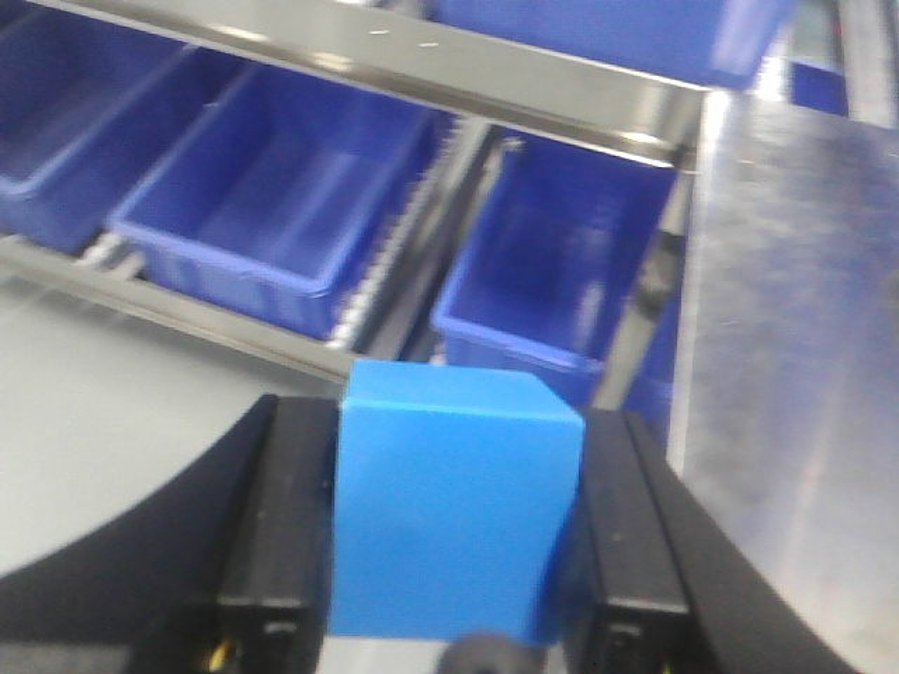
* **the bright blue block at (x=453, y=521) width:** 3.3 centimeters
* **depth reading for the bright blue block at (x=453, y=521):** 10.0 centimeters
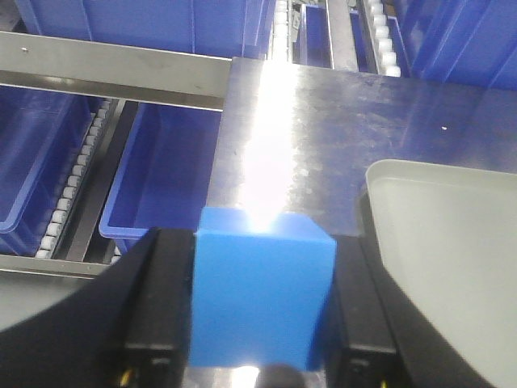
* **the blue block at (x=263, y=290) width:** 3.3 centimeters
* **depth reading for the grey tray at (x=453, y=242):** 34.7 centimeters
